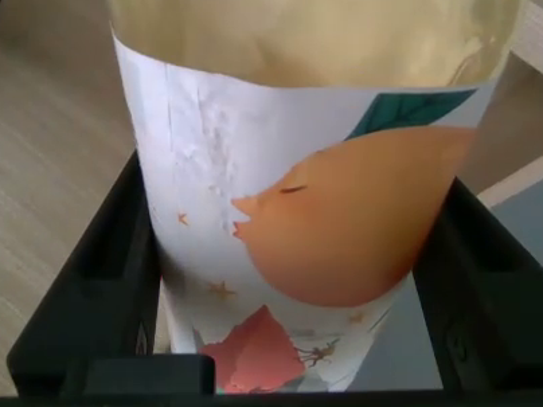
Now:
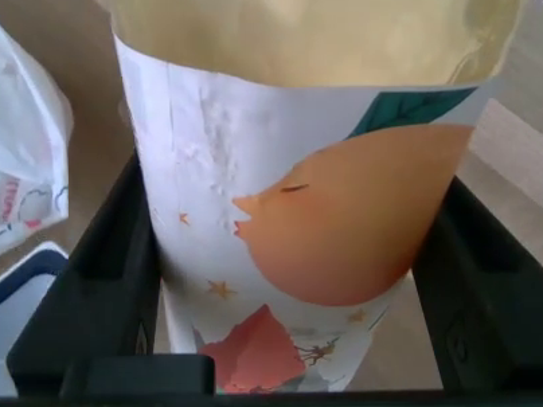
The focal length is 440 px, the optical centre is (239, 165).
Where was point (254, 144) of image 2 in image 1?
moved
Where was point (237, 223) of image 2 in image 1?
moved
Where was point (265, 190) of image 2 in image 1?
moved
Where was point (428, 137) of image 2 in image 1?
on the gripper
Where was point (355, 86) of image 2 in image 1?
moved
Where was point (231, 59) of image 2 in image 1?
moved
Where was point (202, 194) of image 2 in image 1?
moved
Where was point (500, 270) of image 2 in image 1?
on the gripper
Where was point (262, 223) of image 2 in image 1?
moved
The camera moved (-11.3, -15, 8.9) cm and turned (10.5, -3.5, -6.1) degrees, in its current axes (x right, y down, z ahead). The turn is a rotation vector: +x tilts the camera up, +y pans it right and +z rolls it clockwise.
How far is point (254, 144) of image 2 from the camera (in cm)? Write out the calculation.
Same point in image 1: it moved, so can't triangulate
Estimated depth ≈ 6.3 cm
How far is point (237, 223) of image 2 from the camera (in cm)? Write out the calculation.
Same point in image 1: it moved, so can't triangulate
Estimated depth ≈ 7.4 cm
